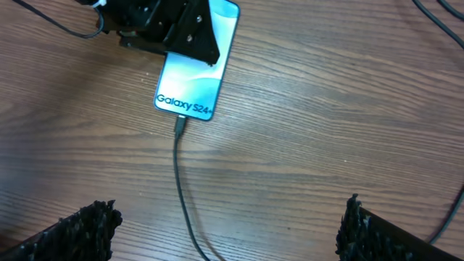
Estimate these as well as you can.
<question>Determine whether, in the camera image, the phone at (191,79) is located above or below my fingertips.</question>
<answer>above</answer>
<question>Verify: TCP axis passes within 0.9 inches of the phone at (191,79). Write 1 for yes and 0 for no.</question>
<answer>0</answer>
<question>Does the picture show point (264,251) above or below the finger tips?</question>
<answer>below</answer>
